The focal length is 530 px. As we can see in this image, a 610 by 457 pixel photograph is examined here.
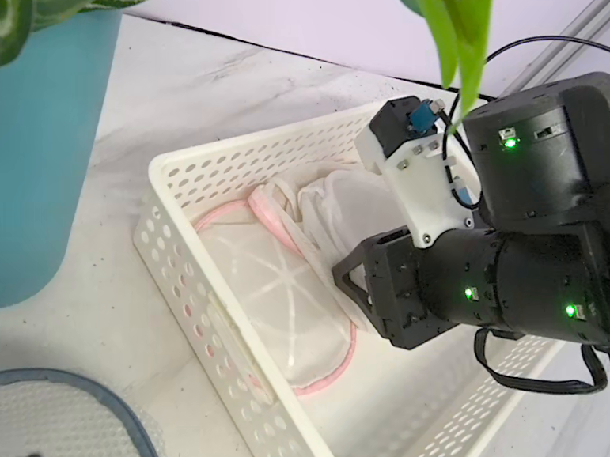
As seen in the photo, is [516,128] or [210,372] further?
[210,372]

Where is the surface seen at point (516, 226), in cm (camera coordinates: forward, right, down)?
(28.5, 10.4, -0.2)

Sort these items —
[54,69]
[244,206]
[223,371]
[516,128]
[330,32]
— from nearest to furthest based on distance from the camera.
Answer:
1. [54,69]
2. [516,128]
3. [223,371]
4. [244,206]
5. [330,32]

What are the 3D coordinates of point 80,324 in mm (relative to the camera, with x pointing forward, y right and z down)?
(343, -151, 59)

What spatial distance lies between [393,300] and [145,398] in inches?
6.72

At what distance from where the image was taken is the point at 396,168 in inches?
14.40

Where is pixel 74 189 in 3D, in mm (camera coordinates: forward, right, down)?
(277, -127, -20)

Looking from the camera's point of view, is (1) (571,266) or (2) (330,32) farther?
(2) (330,32)

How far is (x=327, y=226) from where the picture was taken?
1.504 feet

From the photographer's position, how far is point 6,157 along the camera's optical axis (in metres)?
0.22

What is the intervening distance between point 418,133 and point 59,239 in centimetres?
24.2

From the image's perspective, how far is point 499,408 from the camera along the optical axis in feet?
1.29

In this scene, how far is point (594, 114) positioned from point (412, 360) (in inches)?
10.94

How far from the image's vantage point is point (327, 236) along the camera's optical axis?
1.484ft

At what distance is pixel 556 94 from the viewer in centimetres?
26.3

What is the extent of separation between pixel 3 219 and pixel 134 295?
13.4 cm

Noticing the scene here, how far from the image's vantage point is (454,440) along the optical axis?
38.7 cm

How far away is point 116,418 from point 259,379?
97mm

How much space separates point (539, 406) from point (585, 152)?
345mm

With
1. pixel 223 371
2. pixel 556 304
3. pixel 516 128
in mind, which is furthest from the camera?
pixel 223 371

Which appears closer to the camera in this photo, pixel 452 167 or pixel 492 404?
pixel 452 167

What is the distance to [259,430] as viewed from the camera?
13.44 inches

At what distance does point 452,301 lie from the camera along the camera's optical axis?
344mm
